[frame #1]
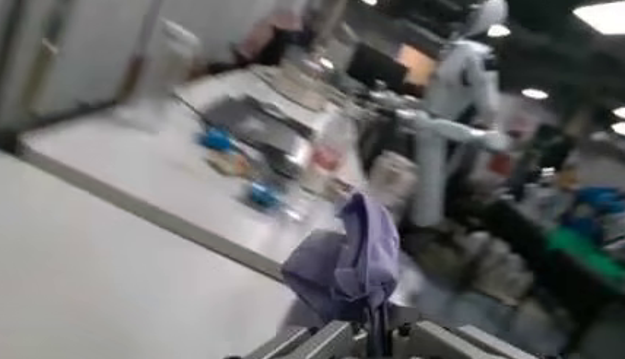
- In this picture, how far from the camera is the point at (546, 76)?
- 7.00 m.
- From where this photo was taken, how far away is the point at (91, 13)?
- 2.25 m.
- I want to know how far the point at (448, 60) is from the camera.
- 2.20 m.
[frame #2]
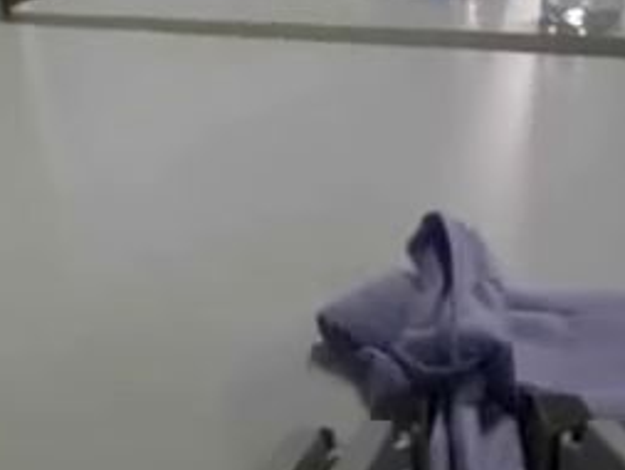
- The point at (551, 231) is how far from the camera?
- 0.32 m.
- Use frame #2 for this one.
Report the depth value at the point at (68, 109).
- 0.47 m.
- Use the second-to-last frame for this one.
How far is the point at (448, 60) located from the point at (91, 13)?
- 1.63 m.
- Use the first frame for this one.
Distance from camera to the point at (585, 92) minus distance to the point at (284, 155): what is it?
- 5.62 m.
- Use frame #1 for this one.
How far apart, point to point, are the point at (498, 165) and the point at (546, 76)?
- 2.58 m.
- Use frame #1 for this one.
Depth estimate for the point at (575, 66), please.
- 6.82 m.
